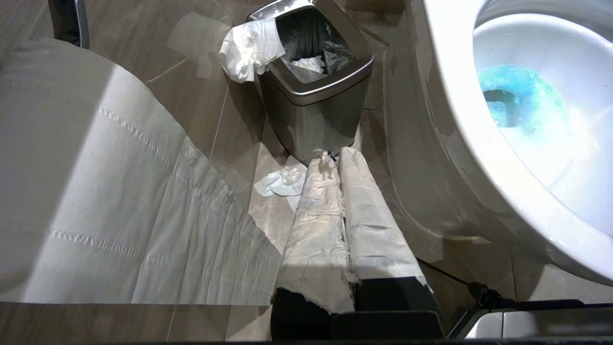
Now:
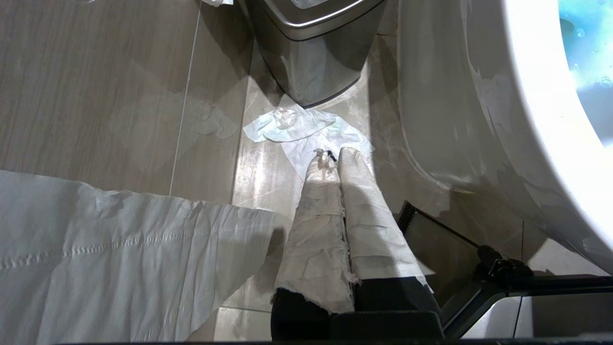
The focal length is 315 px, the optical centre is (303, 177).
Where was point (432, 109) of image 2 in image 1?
[414, 163]
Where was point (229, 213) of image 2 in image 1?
[248, 223]
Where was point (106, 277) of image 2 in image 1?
[185, 203]
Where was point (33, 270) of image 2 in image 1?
[166, 168]
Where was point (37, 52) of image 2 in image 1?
hidden
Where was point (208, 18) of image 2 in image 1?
[233, 93]
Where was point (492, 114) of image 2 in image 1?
[446, 146]
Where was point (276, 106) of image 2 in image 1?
[282, 165]
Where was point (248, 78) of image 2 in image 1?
[259, 144]
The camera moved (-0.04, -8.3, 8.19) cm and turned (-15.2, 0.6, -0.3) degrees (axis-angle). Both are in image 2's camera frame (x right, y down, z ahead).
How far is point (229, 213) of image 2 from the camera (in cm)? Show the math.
Match in image 1: (248, 223)
Lens distortion: small
With the camera's turn undone = (248, 223) rotated by (15.2, -0.6, 0.3) degrees = (245, 139)
Shift in y = 139 − 213 = -74 px
Pixels from centre = 139 − 177 = -38 px
Depth = (focal length × move down − pixels from centre × move ahead) ÷ shift = (315 × (-8.3) − (-38) × 8.19) ÷ (-74) = (-2614.5 − (-311.22)) ÷ (-74) = -2303.28 ÷ (-74) = 31.1 cm
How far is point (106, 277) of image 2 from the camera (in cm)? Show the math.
Match in image 1: (185, 203)
Lens distortion: small
With the camera's turn undone = (185, 203) rotated by (15.2, -0.6, 0.3) degrees = (180, 118)
Shift in y = 118 − 277 = -159 px
Pixels from centre = 118 − 177 = -59 px
Depth = (focal length × move down − pixels from centre × move ahead) ÷ shift = (315 × (-8.3) − (-59) × 8.19) ÷ (-159) = (-2614.5 − (-483.21)) ÷ (-159) = -2131.29 ÷ (-159) = 13.4 cm
